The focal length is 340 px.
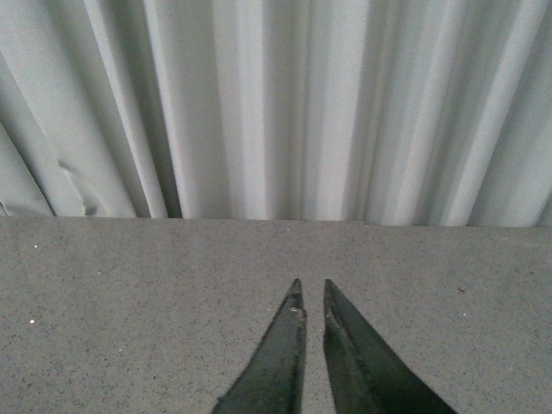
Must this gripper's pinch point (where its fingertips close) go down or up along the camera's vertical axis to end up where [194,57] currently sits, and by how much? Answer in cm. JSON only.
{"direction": "up", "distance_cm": 24.6}

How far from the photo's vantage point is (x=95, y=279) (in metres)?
0.488

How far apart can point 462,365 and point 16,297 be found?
22.23 inches

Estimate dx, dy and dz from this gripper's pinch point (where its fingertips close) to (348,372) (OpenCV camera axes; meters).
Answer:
(0.007, 0.011, -0.029)

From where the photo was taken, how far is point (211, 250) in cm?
54.5

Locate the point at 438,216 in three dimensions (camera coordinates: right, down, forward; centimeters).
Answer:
(30.4, 1.1, 64.2)

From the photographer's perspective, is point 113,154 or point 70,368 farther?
point 113,154

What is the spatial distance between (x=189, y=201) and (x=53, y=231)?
23.5cm

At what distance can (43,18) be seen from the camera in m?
0.437

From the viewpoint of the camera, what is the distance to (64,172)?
0.582m

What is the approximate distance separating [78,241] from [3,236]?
13.5 cm

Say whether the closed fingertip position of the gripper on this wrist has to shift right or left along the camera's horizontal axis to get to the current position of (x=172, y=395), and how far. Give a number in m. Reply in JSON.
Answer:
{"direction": "left", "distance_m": 0.114}

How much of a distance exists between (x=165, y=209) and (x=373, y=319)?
0.413 meters

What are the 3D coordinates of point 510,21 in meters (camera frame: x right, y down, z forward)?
(0.308, -0.251, 0.449)

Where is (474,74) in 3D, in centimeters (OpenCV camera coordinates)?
(29.8, -20.6, 51.2)

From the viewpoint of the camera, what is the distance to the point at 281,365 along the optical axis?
0.067 m

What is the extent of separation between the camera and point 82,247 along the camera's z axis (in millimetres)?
550

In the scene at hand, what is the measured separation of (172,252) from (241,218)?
0.175 m

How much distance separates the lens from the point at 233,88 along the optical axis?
534mm

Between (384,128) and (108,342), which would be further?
(384,128)

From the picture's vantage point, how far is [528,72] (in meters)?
0.503

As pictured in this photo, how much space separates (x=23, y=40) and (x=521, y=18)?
25.29 inches

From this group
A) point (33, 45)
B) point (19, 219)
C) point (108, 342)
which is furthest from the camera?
point (19, 219)

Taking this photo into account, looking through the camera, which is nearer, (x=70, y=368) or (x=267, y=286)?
(x=70, y=368)

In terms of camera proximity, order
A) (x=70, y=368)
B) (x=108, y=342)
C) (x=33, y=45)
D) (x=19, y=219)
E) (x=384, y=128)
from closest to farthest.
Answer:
1. (x=70, y=368)
2. (x=108, y=342)
3. (x=33, y=45)
4. (x=384, y=128)
5. (x=19, y=219)

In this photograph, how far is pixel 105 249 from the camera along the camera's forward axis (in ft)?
1.784

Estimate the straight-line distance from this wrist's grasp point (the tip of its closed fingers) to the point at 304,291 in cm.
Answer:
38.0
